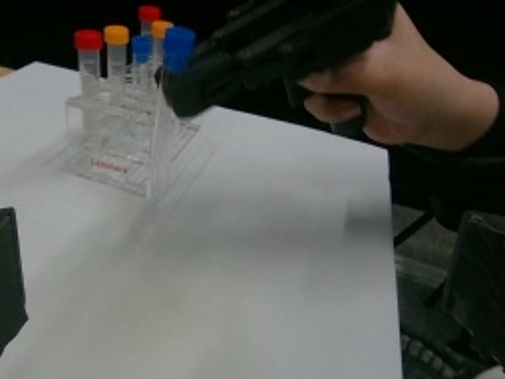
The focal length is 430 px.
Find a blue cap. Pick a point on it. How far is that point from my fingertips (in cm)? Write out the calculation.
Where the fingertips would meet: pixel (232, 234), depth ≈ 11.2 cm
Blue cap: pixel (179, 38), depth ≈ 22.5 cm
Forward = object depth - fingertip depth = 22.5 - 11.2 = 11.3 cm
Right of the fingertips ≈ -1.6 cm
Down from the fingertips ≈ -9.5 cm
Straight-line distance = √(forward² + right² + down²) = √(11.3² + (-1.6)² + (-9.5)²) = 14.8 cm
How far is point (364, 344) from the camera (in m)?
0.28
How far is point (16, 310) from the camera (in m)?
0.09
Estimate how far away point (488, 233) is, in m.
0.08
